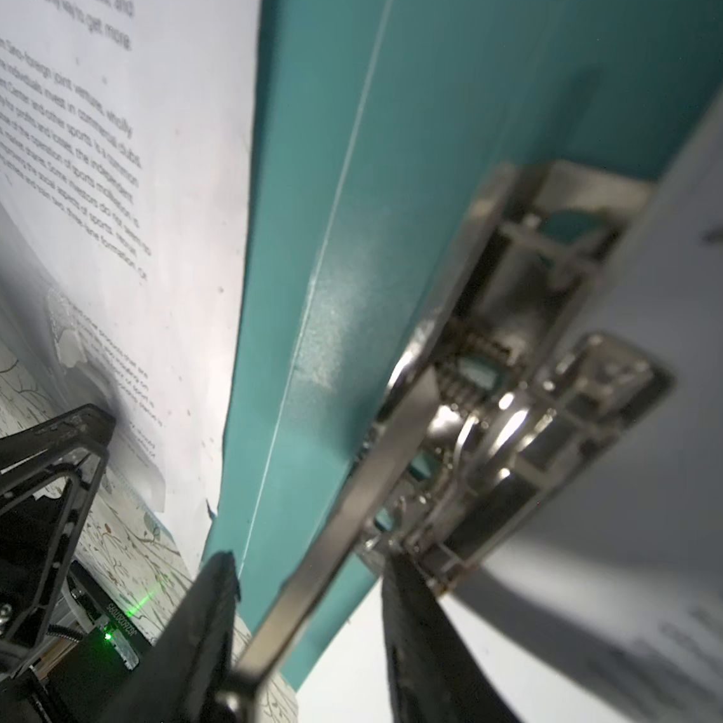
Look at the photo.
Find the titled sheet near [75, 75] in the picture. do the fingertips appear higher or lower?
Lower.
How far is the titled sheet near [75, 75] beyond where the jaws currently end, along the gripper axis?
5.1 cm.
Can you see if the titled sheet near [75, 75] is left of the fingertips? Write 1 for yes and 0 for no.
1
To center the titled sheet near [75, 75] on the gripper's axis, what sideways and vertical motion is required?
5.2 cm to the left; 9.3 cm up.
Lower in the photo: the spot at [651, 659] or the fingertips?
The spot at [651, 659].
